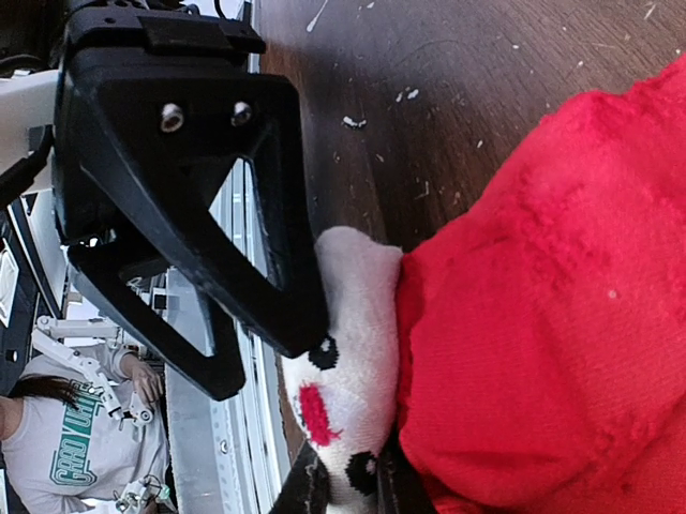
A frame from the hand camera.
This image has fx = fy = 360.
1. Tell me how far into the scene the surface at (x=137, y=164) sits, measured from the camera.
Around 6.4 centimeters.
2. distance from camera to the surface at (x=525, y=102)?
Around 7.1 centimeters.
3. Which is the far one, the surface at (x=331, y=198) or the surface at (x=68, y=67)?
The surface at (x=331, y=198).
